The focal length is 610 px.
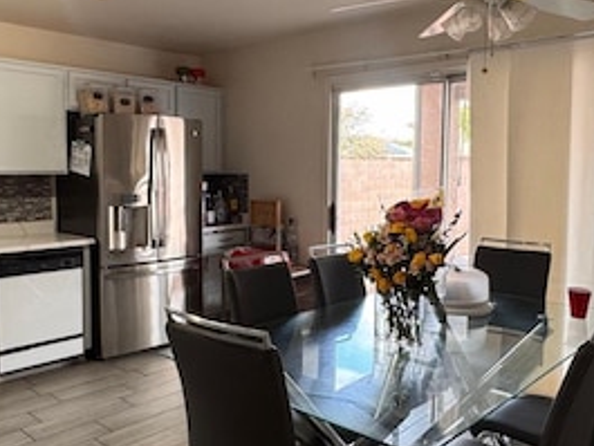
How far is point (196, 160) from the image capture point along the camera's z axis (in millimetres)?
4687

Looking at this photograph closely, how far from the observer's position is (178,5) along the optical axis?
3.79 metres

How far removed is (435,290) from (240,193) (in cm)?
291

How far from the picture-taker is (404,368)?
219cm

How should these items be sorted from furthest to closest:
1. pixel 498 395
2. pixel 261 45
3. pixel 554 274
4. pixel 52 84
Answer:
pixel 261 45
pixel 52 84
pixel 554 274
pixel 498 395

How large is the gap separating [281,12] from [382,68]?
80 cm

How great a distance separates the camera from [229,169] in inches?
210

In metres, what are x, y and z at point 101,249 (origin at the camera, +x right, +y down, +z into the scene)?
(-1.40, 0.19, 4.20)

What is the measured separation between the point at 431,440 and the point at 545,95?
2.41m

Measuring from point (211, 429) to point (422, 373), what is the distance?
836 millimetres

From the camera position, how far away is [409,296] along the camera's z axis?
239cm

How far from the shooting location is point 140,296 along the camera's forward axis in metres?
4.37

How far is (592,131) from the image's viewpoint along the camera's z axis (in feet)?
11.0

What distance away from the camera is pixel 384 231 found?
236 cm

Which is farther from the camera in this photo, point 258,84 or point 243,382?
point 258,84

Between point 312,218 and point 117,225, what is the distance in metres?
1.50

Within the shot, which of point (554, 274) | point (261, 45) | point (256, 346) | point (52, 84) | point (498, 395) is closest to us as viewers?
point (256, 346)

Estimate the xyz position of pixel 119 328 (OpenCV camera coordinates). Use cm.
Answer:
(-129, 76, 427)

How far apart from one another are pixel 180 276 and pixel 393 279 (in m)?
2.66

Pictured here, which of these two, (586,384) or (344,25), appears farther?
(344,25)

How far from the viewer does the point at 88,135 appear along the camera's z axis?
4.23 meters

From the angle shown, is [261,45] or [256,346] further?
[261,45]

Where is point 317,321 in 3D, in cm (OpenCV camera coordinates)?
(8, 45, 278)
